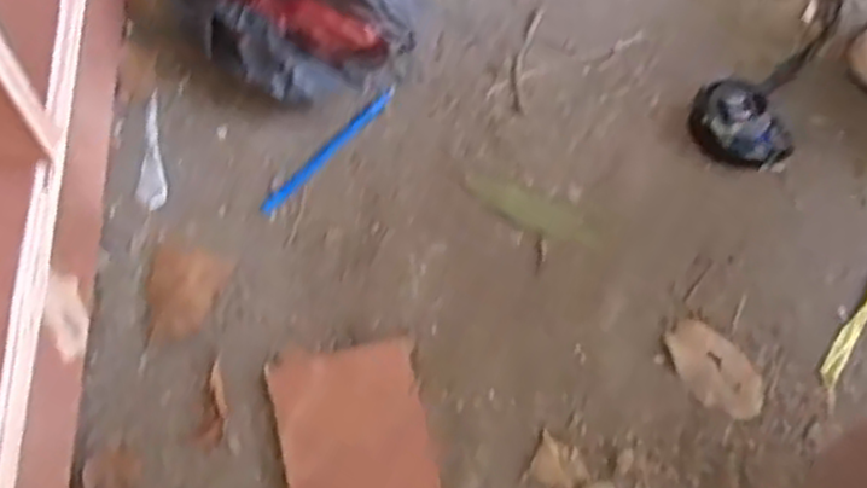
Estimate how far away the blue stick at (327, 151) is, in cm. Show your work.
Endpoints: (261, 212), (393, 90)
Actual size: about 13.9 cm
Size in the image = sqrt((393 - 261)^2 + (212 - 90)^2) = 180 px
Focal length: about 880 px
Distance from the camera = focal length * actual size / size in the image = 880 * 13.9 / 180 = 68.0 cm
